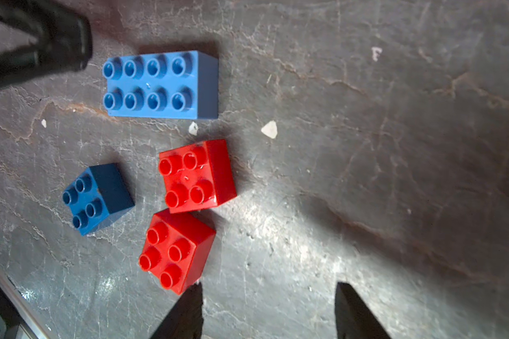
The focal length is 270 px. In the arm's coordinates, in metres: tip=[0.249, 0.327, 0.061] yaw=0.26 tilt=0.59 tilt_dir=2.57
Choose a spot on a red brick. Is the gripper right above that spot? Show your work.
Red brick: at (177, 249)
Where the gripper would land: (305, 250)
Gap right in the picture ≈ -0.060 m
Gap up in the picture ≈ -0.001 m
Picture right, in the arm's axes = (cos(yaw), sin(yaw)) = (cos(0.26), sin(0.26)) = (0.966, 0.257)
Picture up, in the arm's axes = (-sin(yaw), cos(yaw)) = (-0.257, 0.966)
Move = gap right × picture right + gap up × picture up = -0.060 × (0.966, 0.257) + (-0.001) × (-0.257, 0.966) = (-0.058, -0.016) m
Goal = tip + move = (0.249, 0.327) + (-0.058, -0.016) = (0.191, 0.311) m
Distance to move = √((-0.058)² + (-0.016)²) = 0.060 m
Lined up (within 0.02 m)? 0.060 ≥ 0.02, so no
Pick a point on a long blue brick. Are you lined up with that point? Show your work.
Long blue brick: at (160, 86)
Where the gripper would land: (305, 250)
Gap right in the picture ≈ -0.073 m
Gap up in the picture ≈ 0.078 m
Picture right, in the arm's axes = (cos(yaw), sin(yaw)) = (cos(0.26), sin(0.26)) = (0.966, 0.257)
Picture up, in the arm's axes = (-sin(yaw), cos(yaw)) = (-0.257, 0.966)
Move = gap right × picture right + gap up × picture up = -0.073 × (0.966, 0.257) + 0.078 × (-0.257, 0.966) = (-0.091, 0.057) m
Goal = tip + move = (0.249, 0.327) + (-0.091, 0.057) = (0.158, 0.384) m
Distance to move = √((-0.091)² + 0.057²) = 0.107 m
Lined up (within 0.02 m)? 0.107 ≥ 0.02, so no
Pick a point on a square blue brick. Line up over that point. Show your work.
Square blue brick: at (98, 199)
Where the gripper would land: (305, 250)
Gap right in the picture ≈ -0.126 m
Gap up in the picture ≈ 0.017 m
Picture right, in the arm's axes = (cos(yaw), sin(yaw)) = (cos(0.26), sin(0.26)) = (0.966, 0.257)
Picture up, in the arm's axes = (-sin(yaw), cos(yaw)) = (-0.257, 0.966)
Move = gap right × picture right + gap up × picture up = -0.126 × (0.966, 0.257) + 0.017 × (-0.257, 0.966) = (-0.126, -0.016) m
Goal = tip + move = (0.249, 0.327) + (-0.126, -0.016) = (0.123, 0.311) m
Distance to move = √((-0.126)² + (-0.016)²) = 0.127 m
Lined up before the move (within 0.02 m)? 0.127 ≥ 0.02, so no
